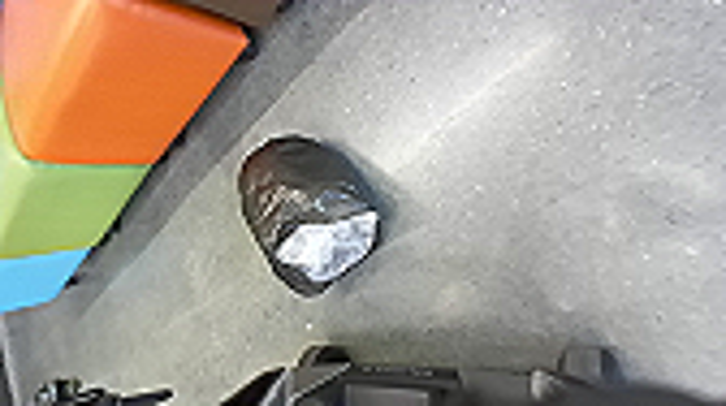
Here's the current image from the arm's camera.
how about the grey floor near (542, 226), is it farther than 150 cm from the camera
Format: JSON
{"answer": false}
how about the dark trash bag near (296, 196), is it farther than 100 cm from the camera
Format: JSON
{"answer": false}
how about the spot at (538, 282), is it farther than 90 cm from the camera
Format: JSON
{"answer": false}
